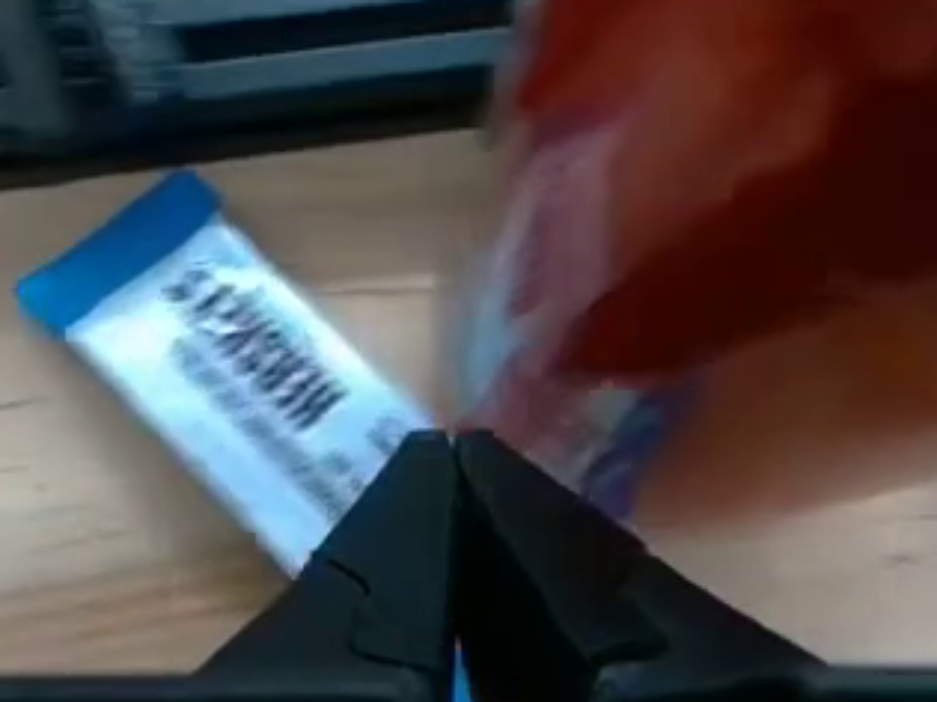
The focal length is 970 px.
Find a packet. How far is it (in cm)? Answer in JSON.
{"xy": [168, 304], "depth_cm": 14.9}
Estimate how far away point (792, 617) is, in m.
0.147
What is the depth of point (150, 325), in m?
0.148
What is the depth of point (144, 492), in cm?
14.9
